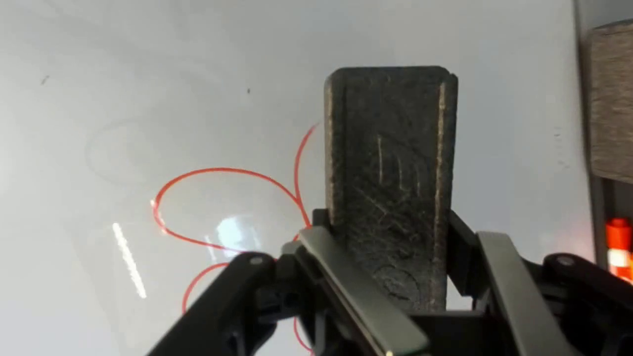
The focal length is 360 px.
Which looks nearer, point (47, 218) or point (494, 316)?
point (494, 316)

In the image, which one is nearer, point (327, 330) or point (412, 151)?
point (327, 330)

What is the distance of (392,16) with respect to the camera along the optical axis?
27.0 cm

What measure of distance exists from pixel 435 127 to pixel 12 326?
11.05 inches

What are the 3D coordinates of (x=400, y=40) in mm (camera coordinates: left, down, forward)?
(-62, -106, 275)

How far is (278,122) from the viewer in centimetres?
25.4

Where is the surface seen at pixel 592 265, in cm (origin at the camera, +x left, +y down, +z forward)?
(-8.9, 2.8, 11.8)

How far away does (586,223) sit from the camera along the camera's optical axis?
0.37 metres

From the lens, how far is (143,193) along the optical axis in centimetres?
23.6

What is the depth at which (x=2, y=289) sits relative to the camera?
22.5 centimetres

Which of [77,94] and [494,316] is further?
[77,94]

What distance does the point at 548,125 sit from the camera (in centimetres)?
33.4

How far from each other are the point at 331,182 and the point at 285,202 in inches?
5.09

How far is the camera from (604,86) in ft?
1.02

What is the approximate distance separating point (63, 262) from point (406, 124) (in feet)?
0.75

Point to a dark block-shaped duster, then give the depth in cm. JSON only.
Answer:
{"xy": [390, 149], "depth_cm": 13.9}

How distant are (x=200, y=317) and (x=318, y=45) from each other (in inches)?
8.38

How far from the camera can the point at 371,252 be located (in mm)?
148
